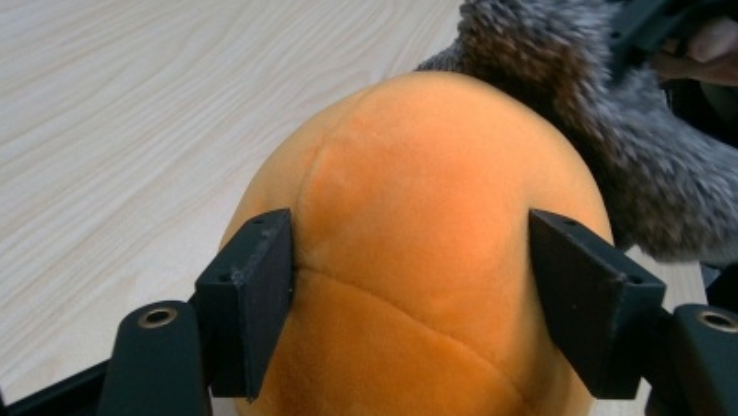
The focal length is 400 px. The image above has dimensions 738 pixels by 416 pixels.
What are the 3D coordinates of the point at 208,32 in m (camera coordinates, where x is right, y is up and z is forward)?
(-0.124, 0.136, 0.309)

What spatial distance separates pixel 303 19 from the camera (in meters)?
0.343

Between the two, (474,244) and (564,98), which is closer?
(474,244)

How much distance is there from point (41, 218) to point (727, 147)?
0.282 m

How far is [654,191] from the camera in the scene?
0.133 meters

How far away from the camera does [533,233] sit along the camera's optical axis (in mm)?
90

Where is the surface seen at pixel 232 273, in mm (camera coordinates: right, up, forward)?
(-23, -11, 67)

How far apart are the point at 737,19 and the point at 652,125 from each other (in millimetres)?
57

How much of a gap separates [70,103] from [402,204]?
24.5 centimetres

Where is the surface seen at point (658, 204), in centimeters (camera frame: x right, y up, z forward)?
(9.9, 0.1, 13.5)

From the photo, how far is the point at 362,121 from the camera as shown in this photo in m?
0.099

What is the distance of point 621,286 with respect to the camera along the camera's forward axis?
0.215ft

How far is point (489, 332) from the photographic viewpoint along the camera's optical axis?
0.083 m

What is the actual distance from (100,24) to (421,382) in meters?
0.344

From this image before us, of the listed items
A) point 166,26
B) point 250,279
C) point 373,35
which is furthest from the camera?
point 373,35

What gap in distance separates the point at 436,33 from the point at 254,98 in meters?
0.188

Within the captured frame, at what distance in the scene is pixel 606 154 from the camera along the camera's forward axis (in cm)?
13.5

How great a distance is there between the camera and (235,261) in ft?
0.237

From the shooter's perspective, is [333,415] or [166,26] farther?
[166,26]

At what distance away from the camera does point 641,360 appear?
6.8 centimetres

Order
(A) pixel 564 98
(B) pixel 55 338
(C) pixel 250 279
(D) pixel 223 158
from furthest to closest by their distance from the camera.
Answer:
(D) pixel 223 158
(B) pixel 55 338
(A) pixel 564 98
(C) pixel 250 279

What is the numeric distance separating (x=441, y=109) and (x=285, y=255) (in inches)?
2.02

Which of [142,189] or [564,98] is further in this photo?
[142,189]
